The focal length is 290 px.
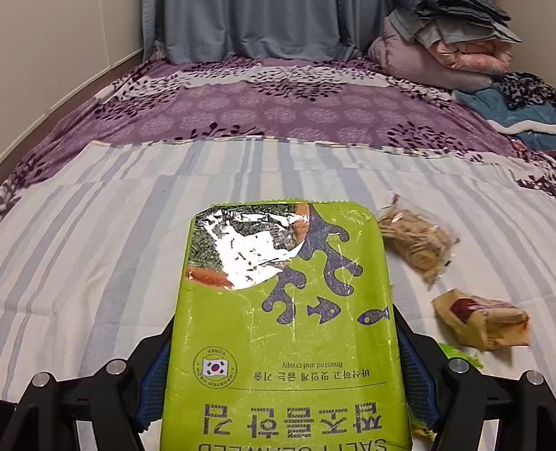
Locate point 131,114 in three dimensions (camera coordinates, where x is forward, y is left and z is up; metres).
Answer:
(0.758, 0.454, 0.346)

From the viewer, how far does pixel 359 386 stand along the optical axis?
0.076 m

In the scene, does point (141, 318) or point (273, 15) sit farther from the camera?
point (273, 15)

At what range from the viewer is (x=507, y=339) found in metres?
0.184

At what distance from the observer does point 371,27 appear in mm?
1179

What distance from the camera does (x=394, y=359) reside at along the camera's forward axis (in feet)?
0.266

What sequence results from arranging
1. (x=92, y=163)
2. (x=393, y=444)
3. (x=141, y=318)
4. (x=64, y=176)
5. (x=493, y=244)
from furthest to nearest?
(x=92, y=163) > (x=64, y=176) > (x=493, y=244) > (x=141, y=318) > (x=393, y=444)

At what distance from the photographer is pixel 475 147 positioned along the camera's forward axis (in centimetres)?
70.7

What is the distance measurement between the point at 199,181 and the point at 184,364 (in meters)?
0.358

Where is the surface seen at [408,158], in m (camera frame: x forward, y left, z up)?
(0.603, -0.298, 0.157)

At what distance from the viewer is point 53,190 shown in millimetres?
403

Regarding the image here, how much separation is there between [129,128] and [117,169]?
0.246 m

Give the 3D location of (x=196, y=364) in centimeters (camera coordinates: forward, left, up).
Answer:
(8.1, 2.6, -4.4)

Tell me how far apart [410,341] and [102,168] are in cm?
61.5

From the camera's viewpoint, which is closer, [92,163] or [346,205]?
[346,205]

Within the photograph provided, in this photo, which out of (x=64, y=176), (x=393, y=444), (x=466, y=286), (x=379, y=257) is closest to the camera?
(x=393, y=444)

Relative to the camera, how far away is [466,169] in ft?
1.910

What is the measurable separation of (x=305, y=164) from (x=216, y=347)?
468 millimetres

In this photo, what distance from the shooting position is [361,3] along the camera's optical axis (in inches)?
41.67

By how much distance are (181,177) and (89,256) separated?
7.38 inches

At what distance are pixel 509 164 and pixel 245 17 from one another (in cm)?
123.3

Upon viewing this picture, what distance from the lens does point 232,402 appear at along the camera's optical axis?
0.239 feet
